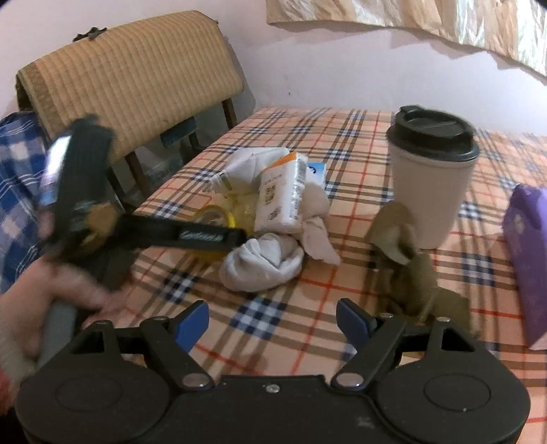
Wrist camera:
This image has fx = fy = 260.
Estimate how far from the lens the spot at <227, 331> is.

21.1 cm.

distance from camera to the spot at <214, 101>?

92.9 cm.

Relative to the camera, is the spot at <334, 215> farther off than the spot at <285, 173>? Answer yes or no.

Yes.

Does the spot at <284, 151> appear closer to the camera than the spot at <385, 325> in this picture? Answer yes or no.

No.

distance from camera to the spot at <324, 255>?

24.0 cm.

